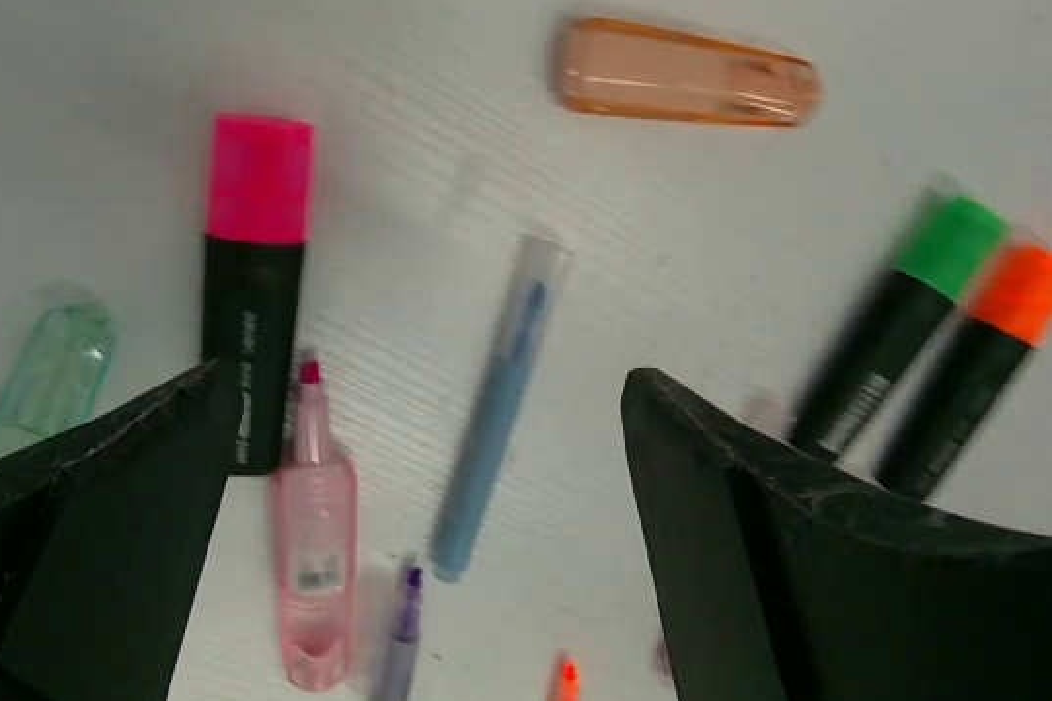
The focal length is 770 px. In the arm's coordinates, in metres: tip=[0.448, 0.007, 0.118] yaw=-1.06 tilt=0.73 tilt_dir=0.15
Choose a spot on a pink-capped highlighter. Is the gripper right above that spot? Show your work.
Pink-capped highlighter: at (256, 291)
Spot straight below the gripper: (353, 294)
Offset right in the image ≈ -0.029 m
Offset up in the image ≈ 0.006 m
Image right, in the arm's axes = (cos(yaw), sin(yaw)) = (cos(-1.06), sin(-1.06)) = (0.489, -0.872)
Image up, in the arm's axes = (-sin(yaw), cos(yaw)) = (0.872, 0.489)
Move = offset right × image right + offset up × image up = -0.029 × (0.489, -0.872) + 0.006 × (0.872, 0.489) = (-0.009, 0.028) m
New position = tip + move = (0.448, 0.007) + (-0.009, 0.028) = (0.439, 0.035) m
Distance to move = √((-0.009)² + 0.028²) = 0.029 m
Lined up (within 0.02 m)? 0.029 ≥ 0.02, so no
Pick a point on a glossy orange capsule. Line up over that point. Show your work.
Glossy orange capsule: at (684, 71)
Spot straight below the gripper: (353, 294)
Offset right in the image ≈ 0.097 m
Offset up in the image ≈ 0.066 m
Image right, in the arm's axes = (cos(yaw), sin(yaw)) = (cos(-1.06), sin(-1.06)) = (0.489, -0.872)
Image up, in the arm's axes = (-sin(yaw), cos(yaw)) = (0.872, 0.489)
Move = offset right × image right + offset up × image up = 0.097 × (0.489, -0.872) + 0.066 × (0.872, 0.489) = (0.105, -0.052) m
New position = tip + move = (0.448, 0.007) + (0.105, -0.052) = (0.553, -0.045) m
Distance to move = √(0.105² + (-0.052)²) = 0.117 m
Lined up to begin with (within 0.02 m)? 0.117 ≥ 0.02, so no
